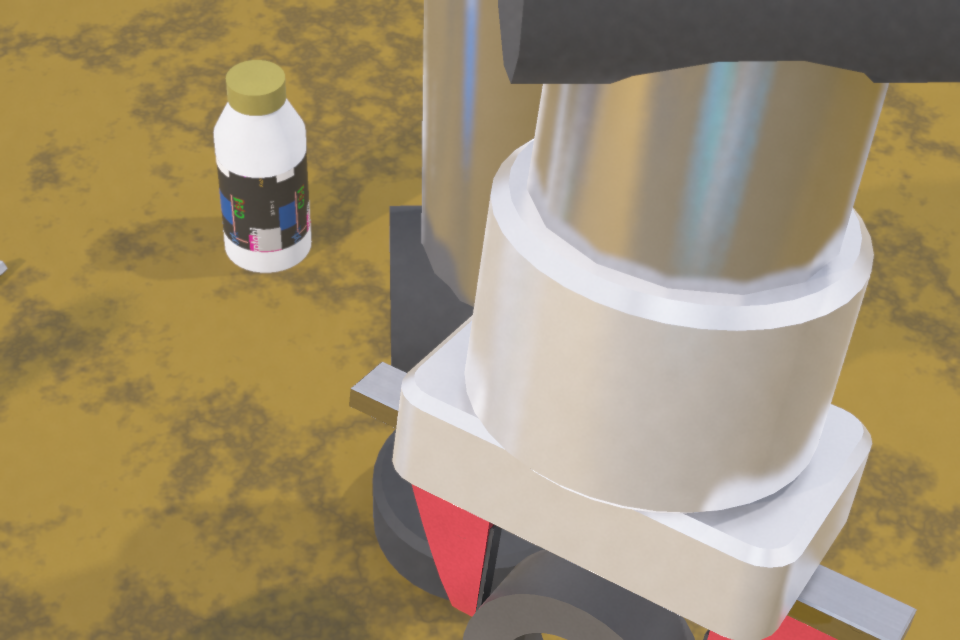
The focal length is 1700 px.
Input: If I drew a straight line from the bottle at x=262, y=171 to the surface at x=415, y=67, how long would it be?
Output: about 22 cm
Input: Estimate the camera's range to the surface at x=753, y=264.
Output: about 29 cm
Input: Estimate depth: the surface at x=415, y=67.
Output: about 106 cm
